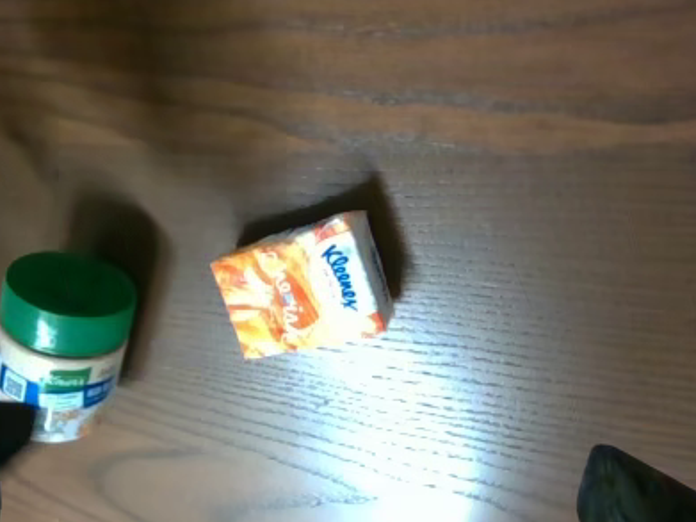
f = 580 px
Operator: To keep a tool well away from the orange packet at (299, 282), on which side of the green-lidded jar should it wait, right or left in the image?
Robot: left
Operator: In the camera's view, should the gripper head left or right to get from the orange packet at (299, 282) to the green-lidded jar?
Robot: left
